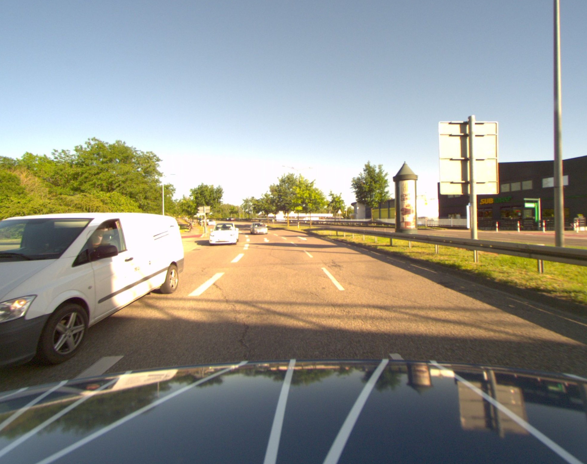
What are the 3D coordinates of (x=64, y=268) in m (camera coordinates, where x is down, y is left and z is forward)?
(0.46, 2.91, 3.48)

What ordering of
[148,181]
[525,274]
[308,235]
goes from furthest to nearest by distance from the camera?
1. [148,181]
2. [308,235]
3. [525,274]

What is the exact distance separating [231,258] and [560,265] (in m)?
11.6

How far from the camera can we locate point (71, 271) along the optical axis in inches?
140

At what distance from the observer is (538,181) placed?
30.7 meters

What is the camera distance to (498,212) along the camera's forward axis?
3489cm

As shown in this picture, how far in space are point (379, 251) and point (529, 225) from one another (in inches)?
1169

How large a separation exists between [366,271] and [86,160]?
1921 inches

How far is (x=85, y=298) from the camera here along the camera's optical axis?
3696 millimetres

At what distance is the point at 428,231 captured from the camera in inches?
1110

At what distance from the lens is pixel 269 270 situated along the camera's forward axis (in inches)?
388

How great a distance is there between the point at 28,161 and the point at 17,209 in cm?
4338

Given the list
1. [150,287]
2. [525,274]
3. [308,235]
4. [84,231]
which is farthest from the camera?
[308,235]

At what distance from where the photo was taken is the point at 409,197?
19.1m

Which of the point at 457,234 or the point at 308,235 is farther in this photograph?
the point at 308,235

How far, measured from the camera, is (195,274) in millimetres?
9566

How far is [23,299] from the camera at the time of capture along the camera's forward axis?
9.76 ft

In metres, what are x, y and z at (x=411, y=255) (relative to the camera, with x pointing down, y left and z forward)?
(0.94, -4.74, 11.03)

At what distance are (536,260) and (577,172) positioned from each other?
3278 cm

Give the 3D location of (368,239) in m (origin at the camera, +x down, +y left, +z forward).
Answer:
(0.48, -5.19, 19.04)

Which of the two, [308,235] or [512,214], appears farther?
[512,214]

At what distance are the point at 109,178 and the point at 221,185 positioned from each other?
16.4 metres

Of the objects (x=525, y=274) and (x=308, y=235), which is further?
(x=308, y=235)
